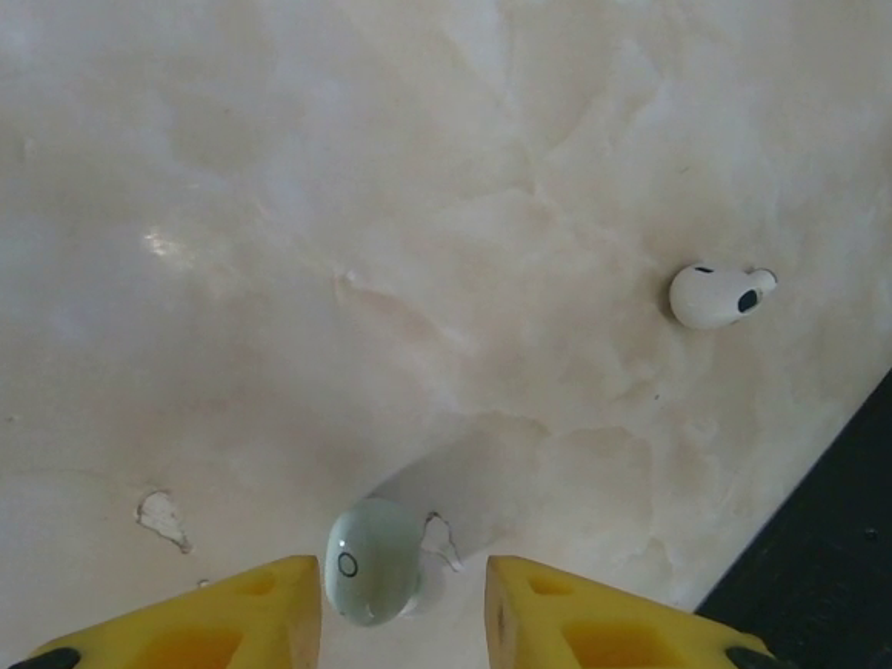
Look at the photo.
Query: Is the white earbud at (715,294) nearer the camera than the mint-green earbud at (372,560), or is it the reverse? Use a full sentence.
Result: Between the white earbud at (715,294) and the mint-green earbud at (372,560), the one closer to the camera is the mint-green earbud.
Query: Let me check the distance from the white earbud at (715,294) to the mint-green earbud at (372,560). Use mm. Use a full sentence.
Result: Between the white earbud at (715,294) and the mint-green earbud at (372,560), the distance is 82 mm.
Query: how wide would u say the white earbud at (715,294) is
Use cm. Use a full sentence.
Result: The span of the white earbud at (715,294) from edge to edge is 1.2 cm.
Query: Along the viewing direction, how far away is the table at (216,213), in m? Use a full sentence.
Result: Seen from the camera, the table at (216,213) lies at a depth of 0.082 m.
